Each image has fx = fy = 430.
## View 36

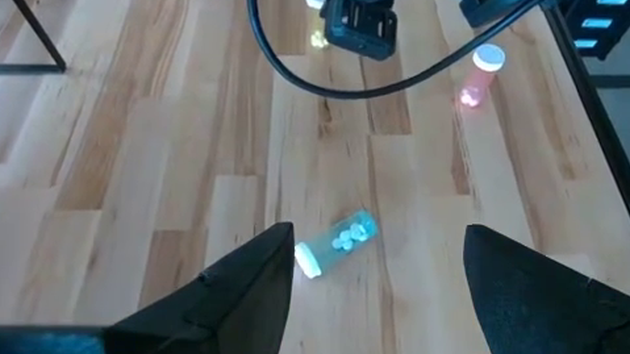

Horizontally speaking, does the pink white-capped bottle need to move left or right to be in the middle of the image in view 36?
left
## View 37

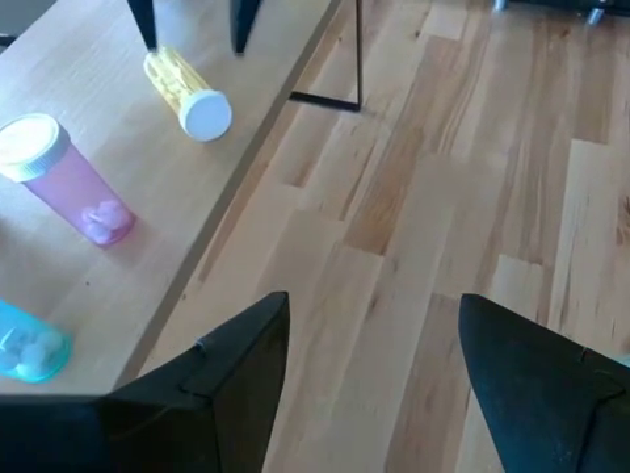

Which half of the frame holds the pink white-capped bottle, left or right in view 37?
left
